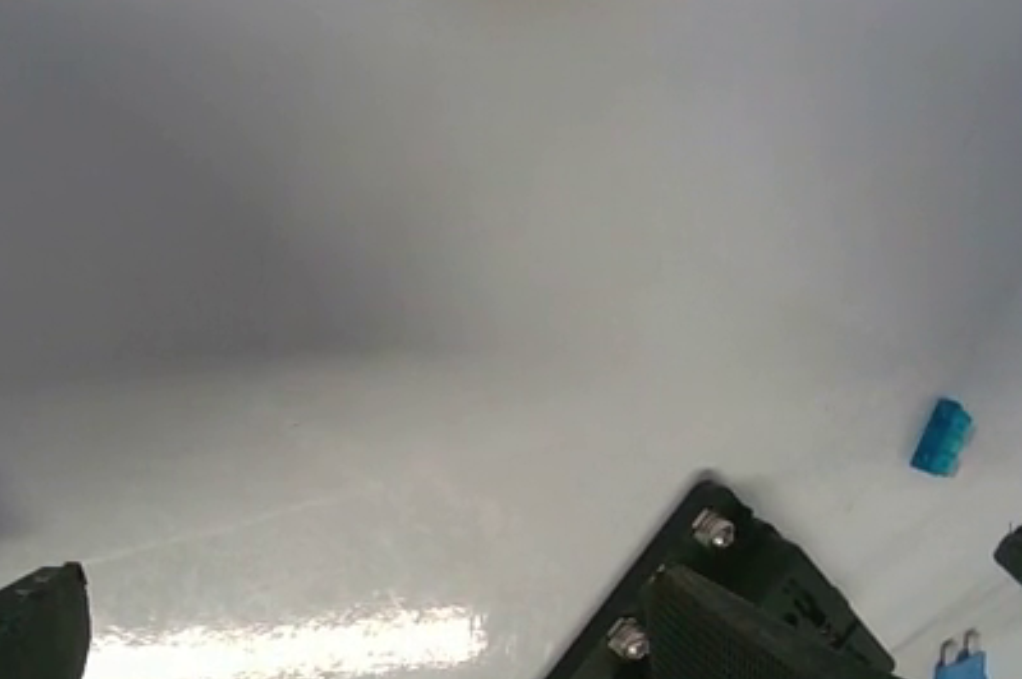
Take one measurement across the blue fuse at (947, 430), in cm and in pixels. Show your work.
Actual span ~ 1.9 cm
Opposite edges: (929, 474), (959, 403)
Span in the image = sqrt((959 - 929)**2 + (474 - 403)**2) = 77 px
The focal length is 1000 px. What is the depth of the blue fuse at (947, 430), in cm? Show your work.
Depth = focal length * actual span / span in the image = 1000 * 1.9 / 77 = 24.7 cm
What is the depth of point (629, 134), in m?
0.191
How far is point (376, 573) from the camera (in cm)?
19.3
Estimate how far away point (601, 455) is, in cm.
20.9
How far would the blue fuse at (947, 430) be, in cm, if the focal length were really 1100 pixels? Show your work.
Depth = focal length * actual span / span in the image = 1100 * 1.9 / 77 = 27.1 cm
